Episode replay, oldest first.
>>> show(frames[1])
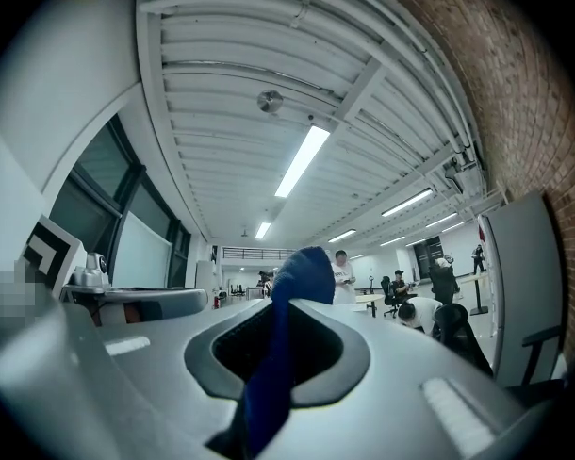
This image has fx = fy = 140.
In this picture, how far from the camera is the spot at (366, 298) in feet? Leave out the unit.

9.0

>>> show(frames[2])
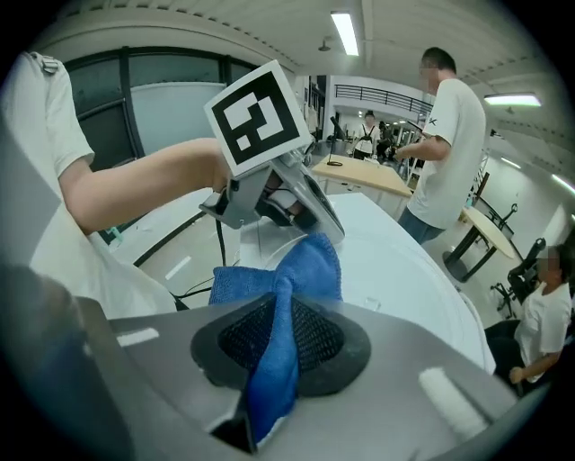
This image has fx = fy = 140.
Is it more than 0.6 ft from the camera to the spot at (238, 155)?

no

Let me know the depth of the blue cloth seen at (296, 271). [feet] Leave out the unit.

0.4

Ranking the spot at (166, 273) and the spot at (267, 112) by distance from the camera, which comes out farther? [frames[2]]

spot at (166, 273)

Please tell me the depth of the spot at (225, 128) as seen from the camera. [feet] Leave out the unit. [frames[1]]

4.2

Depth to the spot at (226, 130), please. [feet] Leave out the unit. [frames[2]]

0.3

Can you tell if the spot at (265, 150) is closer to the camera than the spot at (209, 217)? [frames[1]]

yes

